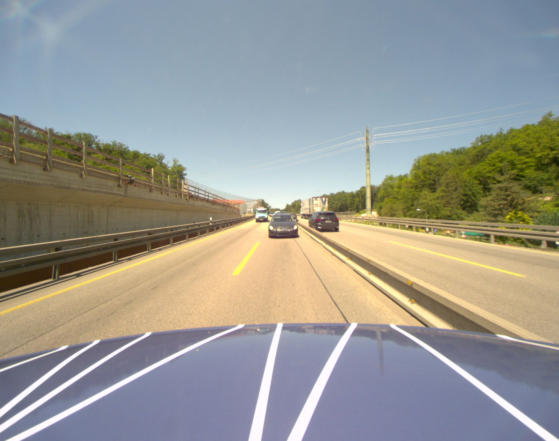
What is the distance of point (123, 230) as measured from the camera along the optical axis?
1475 cm

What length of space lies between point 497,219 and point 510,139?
5918cm

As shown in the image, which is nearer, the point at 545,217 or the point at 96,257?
the point at 96,257

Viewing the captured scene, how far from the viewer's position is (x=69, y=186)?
9743 millimetres

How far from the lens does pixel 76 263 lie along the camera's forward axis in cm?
583

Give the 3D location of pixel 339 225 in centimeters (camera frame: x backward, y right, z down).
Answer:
(-1437, 392, 31)

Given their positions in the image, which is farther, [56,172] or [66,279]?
[56,172]

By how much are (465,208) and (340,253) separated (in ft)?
238

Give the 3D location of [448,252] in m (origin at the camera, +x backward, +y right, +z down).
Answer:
(-8.50, 6.55, 1.21)

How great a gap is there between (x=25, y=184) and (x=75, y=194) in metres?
2.10

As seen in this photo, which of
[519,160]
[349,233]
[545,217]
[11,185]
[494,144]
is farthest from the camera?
[494,144]

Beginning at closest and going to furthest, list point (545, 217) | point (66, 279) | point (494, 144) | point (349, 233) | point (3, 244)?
point (66, 279), point (3, 244), point (349, 233), point (545, 217), point (494, 144)

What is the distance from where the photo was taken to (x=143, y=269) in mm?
6983

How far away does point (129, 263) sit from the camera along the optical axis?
8.01 m

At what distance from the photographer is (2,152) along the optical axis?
24.0 ft

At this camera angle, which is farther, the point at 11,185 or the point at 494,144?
the point at 494,144

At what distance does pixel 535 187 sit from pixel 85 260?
86896 millimetres

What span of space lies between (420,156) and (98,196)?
9087cm

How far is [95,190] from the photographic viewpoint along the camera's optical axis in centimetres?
1119

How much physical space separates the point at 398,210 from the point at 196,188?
69.9m

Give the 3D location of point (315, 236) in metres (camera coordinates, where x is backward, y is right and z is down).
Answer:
(-12.06, 1.96, 0.89)

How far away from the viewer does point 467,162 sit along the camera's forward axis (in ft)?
224

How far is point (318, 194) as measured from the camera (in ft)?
115
